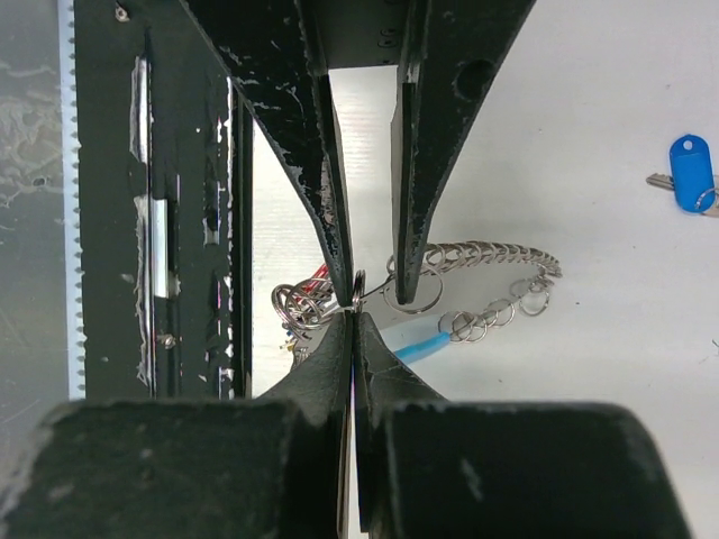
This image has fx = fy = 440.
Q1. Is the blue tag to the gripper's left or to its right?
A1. Right

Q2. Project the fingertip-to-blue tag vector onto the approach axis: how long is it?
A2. About 14.1 centimetres

